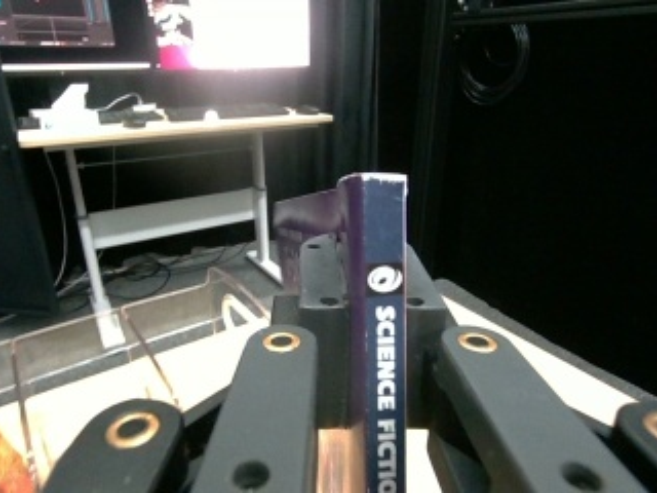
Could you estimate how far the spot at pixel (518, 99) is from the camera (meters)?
1.34
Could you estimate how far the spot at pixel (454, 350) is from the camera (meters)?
0.07
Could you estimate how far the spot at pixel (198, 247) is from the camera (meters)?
2.29
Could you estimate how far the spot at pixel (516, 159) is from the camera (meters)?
1.38
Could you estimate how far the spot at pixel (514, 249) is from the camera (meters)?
1.46
